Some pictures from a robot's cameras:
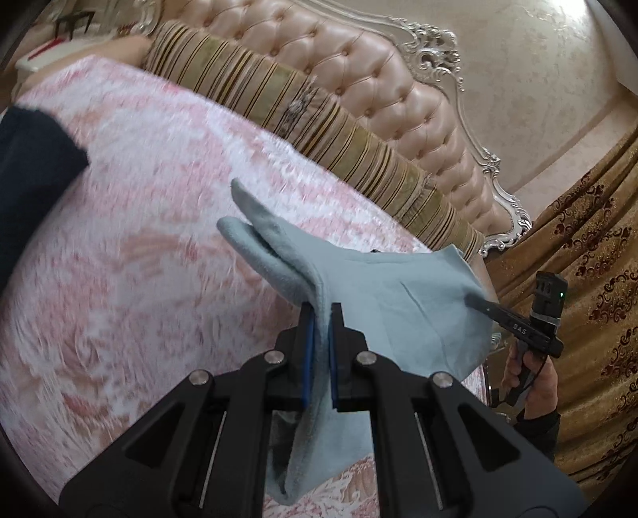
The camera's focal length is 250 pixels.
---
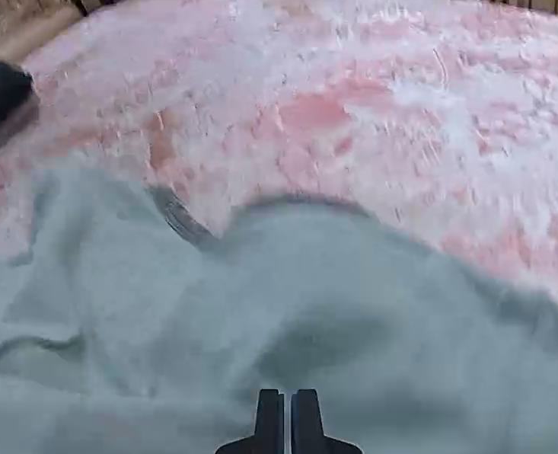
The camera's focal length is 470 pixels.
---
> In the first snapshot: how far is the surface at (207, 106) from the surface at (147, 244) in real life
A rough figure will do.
313 millimeters
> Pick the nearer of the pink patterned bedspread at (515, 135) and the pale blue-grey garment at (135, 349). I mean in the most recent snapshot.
The pale blue-grey garment
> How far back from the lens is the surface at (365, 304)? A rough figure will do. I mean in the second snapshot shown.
163 millimeters
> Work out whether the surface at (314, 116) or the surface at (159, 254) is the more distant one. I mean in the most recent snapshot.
The surface at (314, 116)
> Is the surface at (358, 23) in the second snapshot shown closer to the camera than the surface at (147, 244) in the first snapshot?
No
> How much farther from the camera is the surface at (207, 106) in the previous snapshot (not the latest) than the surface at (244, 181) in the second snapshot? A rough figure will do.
106 millimeters
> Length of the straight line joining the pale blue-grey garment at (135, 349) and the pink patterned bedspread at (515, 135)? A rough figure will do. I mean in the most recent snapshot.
226 millimeters
